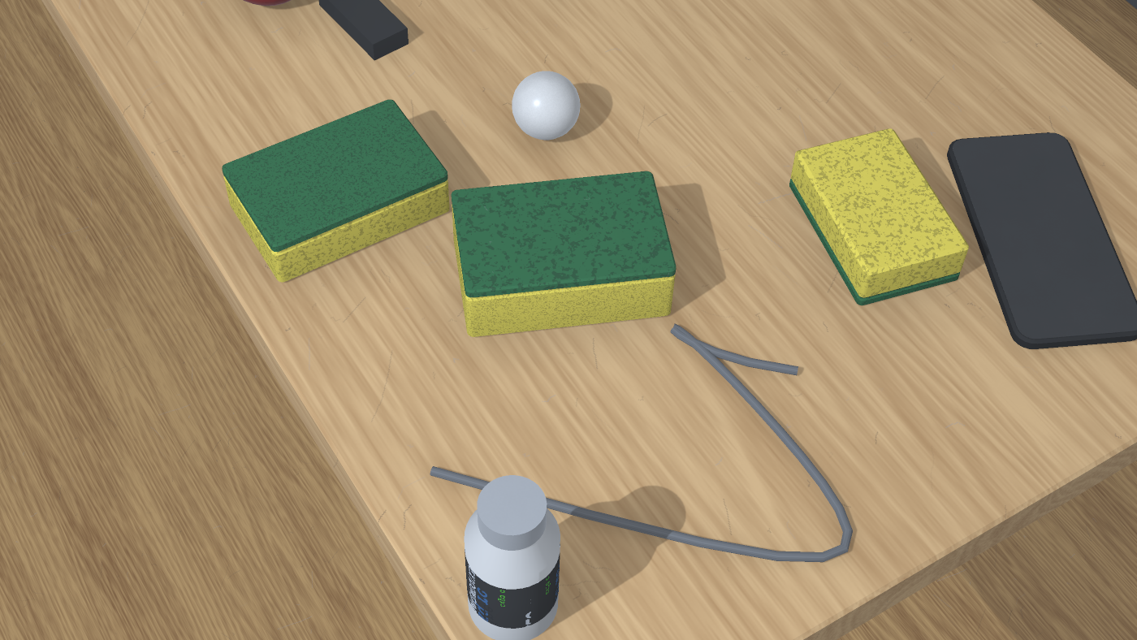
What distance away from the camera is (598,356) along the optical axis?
841 millimetres

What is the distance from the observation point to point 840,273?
2.872 feet

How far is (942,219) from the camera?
866 mm

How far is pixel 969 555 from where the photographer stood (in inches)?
31.37

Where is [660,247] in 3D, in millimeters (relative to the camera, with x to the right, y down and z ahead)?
(48, -38, 835)

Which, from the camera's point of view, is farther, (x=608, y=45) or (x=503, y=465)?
(x=608, y=45)

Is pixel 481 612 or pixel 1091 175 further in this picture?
pixel 1091 175

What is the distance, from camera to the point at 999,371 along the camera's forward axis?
84.0cm

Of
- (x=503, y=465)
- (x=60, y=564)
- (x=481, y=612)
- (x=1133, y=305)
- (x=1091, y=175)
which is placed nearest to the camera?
(x=481, y=612)

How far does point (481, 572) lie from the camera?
69.5 cm

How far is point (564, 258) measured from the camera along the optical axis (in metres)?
0.829

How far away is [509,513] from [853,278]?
0.277 metres

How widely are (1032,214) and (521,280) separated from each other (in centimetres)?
30.0

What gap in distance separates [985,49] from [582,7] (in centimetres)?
25.4

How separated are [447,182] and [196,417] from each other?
3.240ft

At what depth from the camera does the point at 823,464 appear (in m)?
0.803

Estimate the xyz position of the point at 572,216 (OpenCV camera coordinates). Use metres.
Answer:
(0.002, -0.055, 0.847)

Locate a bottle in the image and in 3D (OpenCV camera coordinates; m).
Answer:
[512,560], at (-0.024, 0.104, 0.685)
